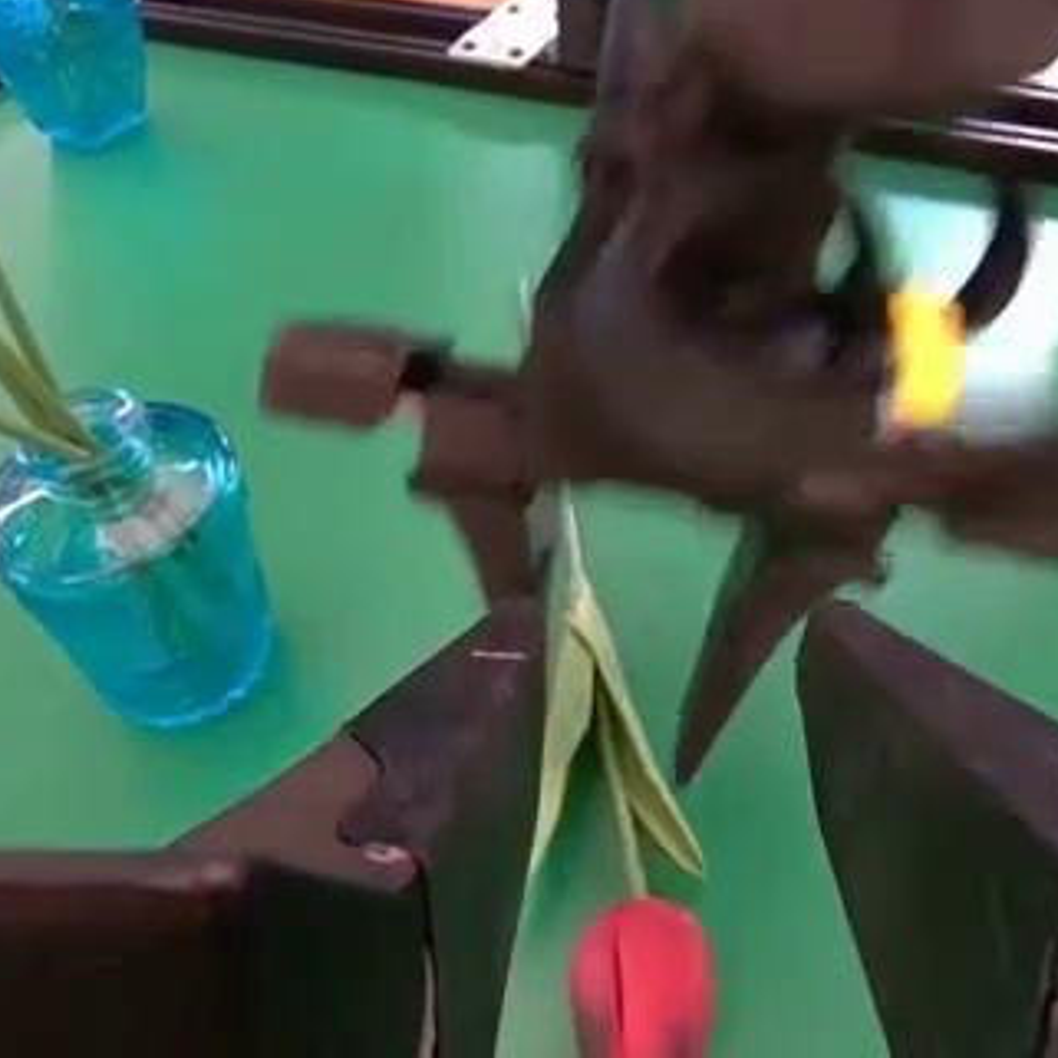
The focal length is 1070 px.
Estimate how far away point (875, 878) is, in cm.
8.4
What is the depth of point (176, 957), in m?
0.035
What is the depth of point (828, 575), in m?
0.222
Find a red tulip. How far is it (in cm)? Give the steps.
Pixel: (644, 957)
Edge pixels: (571, 978), (713, 978)
Span in pixels = 713 - 571 = 142 px
Actual span: about 3.0 cm
Distance from the camera = focal length * actual span / span in pixels = 1070 * 3.0 / 142 = 22.6 cm
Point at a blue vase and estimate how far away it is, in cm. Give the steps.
Pixel: (117, 532)
Edge pixels: (53, 635), (241, 475)
Span in pixels = sqrt((241 - 53)^2 + (635 - 475)^2) = 247 px
Actual span: about 6.5 cm
Distance from the camera = focal length * actual span / span in pixels = 1070 * 6.5 / 247 = 28.2 cm
